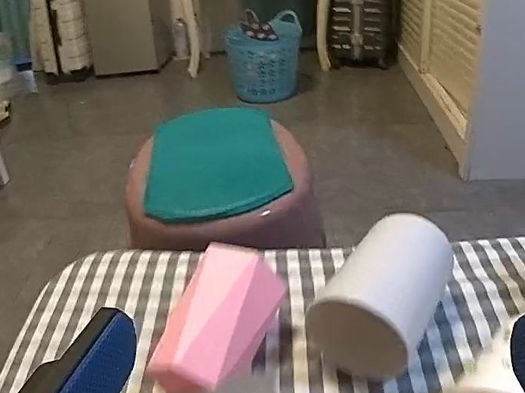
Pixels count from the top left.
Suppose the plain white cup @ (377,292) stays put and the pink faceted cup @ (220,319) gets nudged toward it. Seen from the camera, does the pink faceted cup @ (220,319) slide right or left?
right
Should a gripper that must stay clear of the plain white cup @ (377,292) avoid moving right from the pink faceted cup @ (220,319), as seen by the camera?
yes
